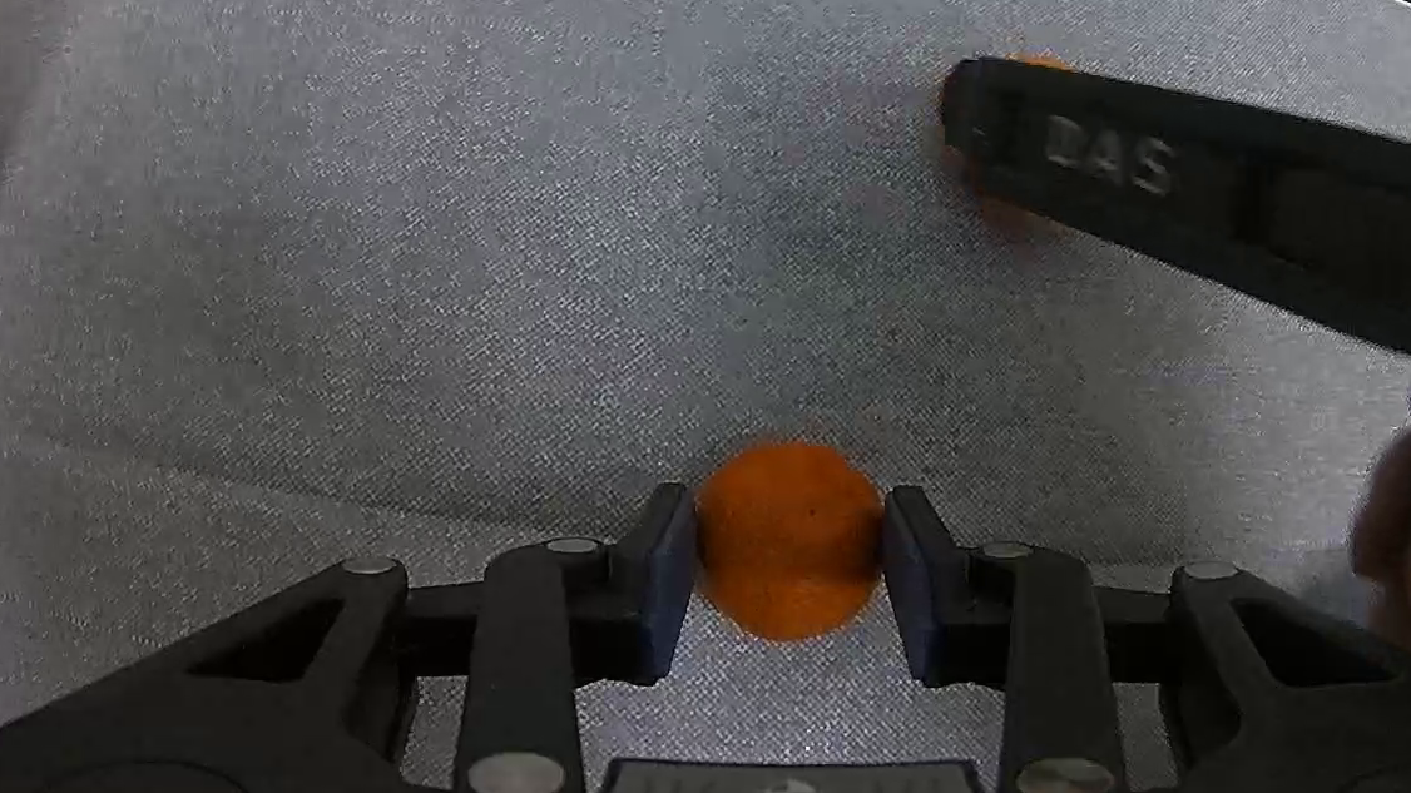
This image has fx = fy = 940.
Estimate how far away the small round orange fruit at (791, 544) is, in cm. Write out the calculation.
Physical size ≈ 3.3 cm
Edges: (786, 441), (797, 642)
Apparent size = √((797 − 786)² + (642 − 441)²) = 201 px
Depth = focal length × physical size ÷ apparent size = 940 × 3.3 ÷ 201 = 15.4 cm
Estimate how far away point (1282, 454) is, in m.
0.213
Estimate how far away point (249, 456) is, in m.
0.166
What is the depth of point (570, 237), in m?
0.199
